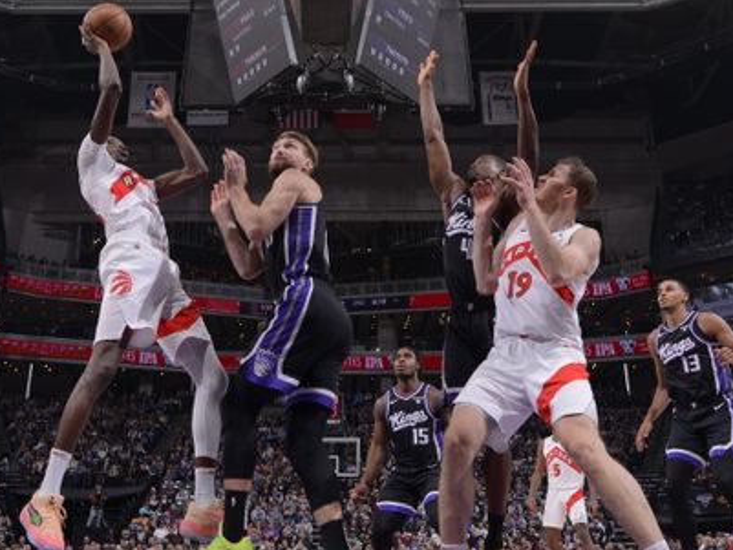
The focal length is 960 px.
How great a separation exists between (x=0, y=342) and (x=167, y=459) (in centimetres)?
656

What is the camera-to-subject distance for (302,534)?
21401 mm

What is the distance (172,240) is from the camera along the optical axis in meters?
33.9

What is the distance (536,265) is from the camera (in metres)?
4.41

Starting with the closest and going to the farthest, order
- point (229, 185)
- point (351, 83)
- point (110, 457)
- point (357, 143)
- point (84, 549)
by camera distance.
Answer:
point (229, 185)
point (351, 83)
point (84, 549)
point (110, 457)
point (357, 143)

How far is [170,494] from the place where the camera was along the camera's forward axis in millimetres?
25945

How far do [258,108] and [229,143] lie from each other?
737 inches

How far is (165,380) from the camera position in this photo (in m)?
34.1

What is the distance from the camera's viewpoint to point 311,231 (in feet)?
15.4

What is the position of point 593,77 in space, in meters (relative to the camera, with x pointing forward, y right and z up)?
(32.34, 7.63, 6.68)

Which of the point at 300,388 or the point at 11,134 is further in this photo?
the point at 11,134

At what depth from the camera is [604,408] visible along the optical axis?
105 feet

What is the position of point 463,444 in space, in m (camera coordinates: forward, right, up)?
(4.36, 0.42, -0.75)

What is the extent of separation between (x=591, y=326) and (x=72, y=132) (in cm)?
2020

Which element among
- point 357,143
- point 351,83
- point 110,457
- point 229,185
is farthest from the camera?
point 357,143

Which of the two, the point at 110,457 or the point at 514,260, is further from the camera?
the point at 110,457

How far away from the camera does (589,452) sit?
4.05 metres

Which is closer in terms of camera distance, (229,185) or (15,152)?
(229,185)

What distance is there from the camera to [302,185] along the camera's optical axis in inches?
181

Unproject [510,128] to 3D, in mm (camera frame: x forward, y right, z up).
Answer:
(30502, 4580, 4675)

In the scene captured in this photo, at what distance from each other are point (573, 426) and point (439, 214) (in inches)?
1133

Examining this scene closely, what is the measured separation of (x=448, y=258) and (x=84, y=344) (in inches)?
1006

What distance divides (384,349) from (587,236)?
2918cm
